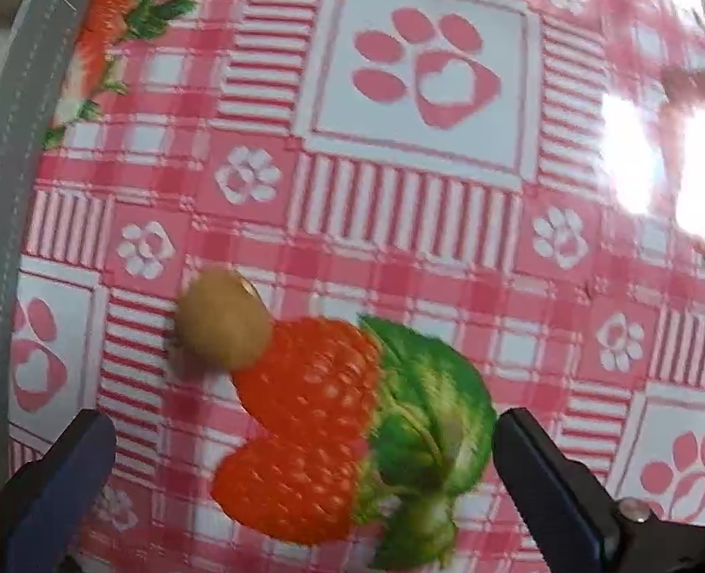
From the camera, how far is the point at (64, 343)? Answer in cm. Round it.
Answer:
The depth is 14 centimeters.
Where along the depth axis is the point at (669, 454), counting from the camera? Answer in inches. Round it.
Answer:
Roughly 5 inches.
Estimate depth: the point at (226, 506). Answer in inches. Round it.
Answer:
Its depth is about 5 inches.
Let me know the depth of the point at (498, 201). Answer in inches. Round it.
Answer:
The depth is 5 inches.
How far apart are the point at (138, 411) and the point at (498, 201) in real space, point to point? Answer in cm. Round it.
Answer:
The distance is about 14 centimeters.
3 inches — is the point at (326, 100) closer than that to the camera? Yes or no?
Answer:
No
